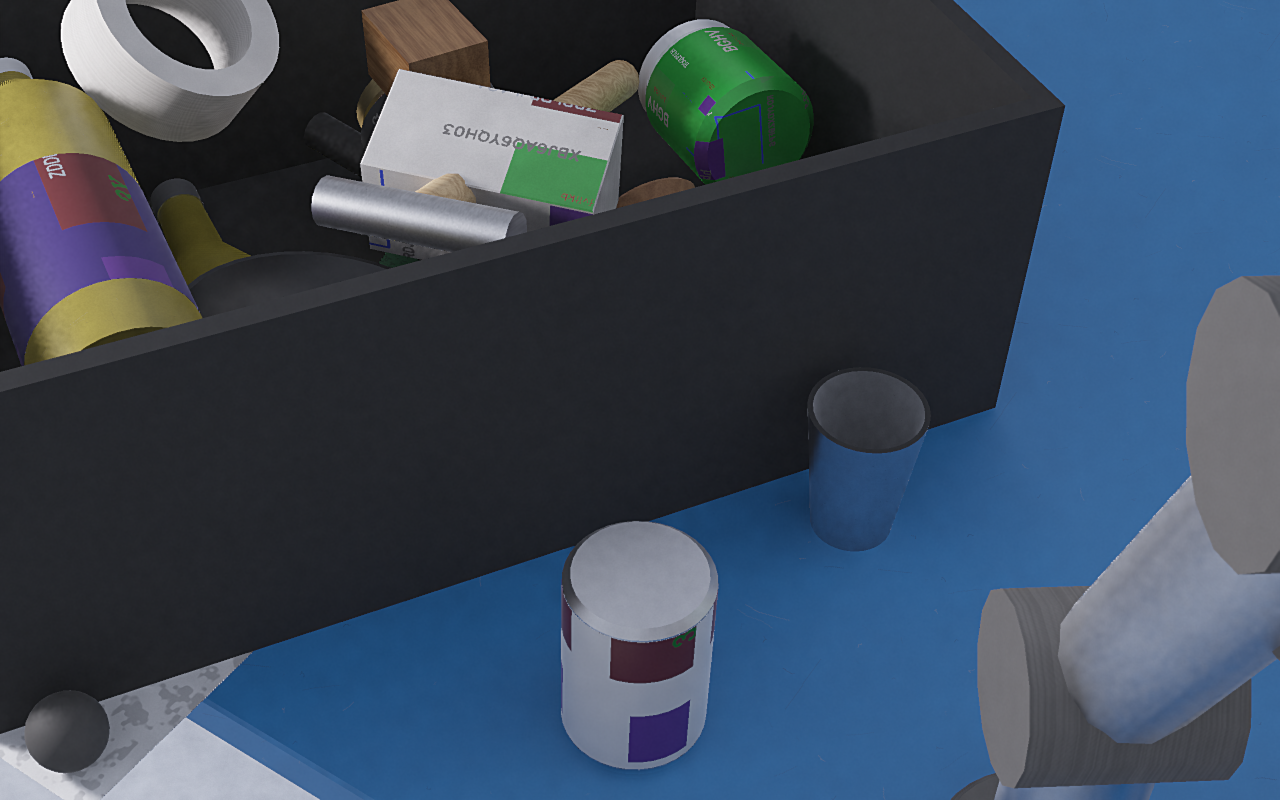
How far is the jar seen at <723, 102> away from the can seen at <636, 643>? Reply in plain English.
The distance is about 385 mm.
In this picture, how far from the camera is the jar seen at <723, 102>? Reply in plain English.
1104 mm from the camera.
Give me the range from the camera to the surface at <1042, 25>. Reply in plain English.
About 1431 mm from the camera.
Identify whichever of the can seen at <636, 643> and the surface at <656, 403> lies farther from the camera. Reply in plain English.
The surface at <656, 403> is farther.
What depth would a depth sensor at the camera report for the ball seen at <67, 731>? Reply in plain English.
About 890 mm from the camera.
What's the z-distance of the surface at <372, 102> from the camera? Reply in plain English.
Roughly 1128 mm.
Where along the depth axis is the surface at <357, 238>, counting from the camera? Reply in plain English.
Depth: 1214 mm.
